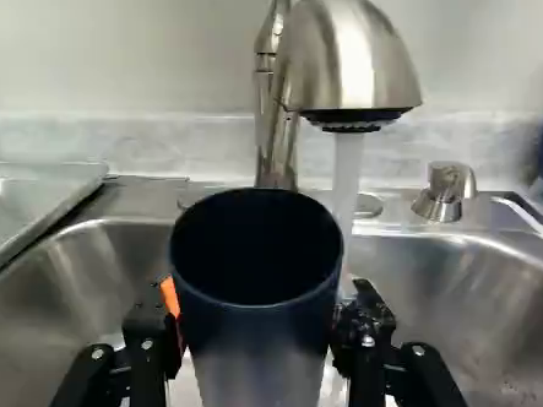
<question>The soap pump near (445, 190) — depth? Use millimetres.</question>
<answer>It's 338 millimetres away.</answer>
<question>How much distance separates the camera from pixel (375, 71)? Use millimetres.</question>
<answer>114 millimetres.</answer>
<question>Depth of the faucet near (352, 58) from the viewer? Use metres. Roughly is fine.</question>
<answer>That's 0.12 metres.</answer>
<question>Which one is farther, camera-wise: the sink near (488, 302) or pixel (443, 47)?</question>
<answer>It would be pixel (443, 47).</answer>
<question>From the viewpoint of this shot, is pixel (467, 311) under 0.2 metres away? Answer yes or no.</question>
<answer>no</answer>
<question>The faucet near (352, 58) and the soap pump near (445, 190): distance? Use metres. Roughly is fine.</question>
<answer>Roughly 0.28 metres in a straight line.</answer>
